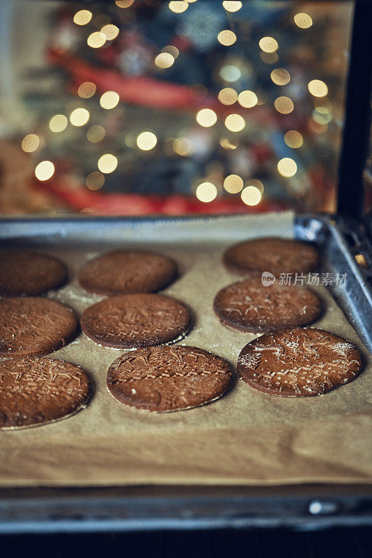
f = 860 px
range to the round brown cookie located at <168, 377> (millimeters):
599
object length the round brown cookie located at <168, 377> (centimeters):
8.5
